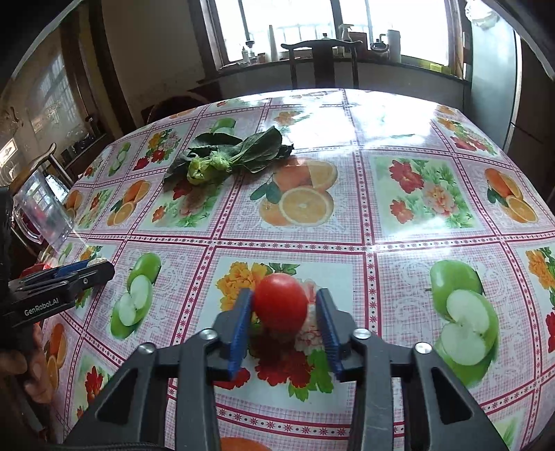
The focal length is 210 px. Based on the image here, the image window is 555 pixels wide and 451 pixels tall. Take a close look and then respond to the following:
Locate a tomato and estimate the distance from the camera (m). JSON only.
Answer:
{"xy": [281, 305], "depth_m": 0.105}

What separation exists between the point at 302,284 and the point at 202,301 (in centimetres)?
7.2

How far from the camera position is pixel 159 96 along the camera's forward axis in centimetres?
119.4

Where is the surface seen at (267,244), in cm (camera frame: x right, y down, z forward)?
(-1.2, 0.4, 16.4)

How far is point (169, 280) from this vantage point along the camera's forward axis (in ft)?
0.510

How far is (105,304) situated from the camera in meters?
0.146

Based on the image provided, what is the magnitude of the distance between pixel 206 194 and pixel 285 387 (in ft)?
0.642

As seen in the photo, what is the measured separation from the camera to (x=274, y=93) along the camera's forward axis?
317 millimetres

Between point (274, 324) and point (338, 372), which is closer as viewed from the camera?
point (338, 372)

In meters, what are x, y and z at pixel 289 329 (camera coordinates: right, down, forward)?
(0.003, 0.049, 0.109)

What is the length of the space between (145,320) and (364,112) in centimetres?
35.1

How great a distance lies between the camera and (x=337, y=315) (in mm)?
93

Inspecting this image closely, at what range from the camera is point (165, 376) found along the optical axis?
0.201 ft

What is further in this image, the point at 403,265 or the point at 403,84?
the point at 403,84

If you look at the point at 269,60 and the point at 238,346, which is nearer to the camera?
the point at 238,346

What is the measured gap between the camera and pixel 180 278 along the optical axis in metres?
0.155

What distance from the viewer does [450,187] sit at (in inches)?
6.17

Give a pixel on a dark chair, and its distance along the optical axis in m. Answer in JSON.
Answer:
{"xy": [323, 62], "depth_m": 0.895}

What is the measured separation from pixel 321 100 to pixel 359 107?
0.209 ft
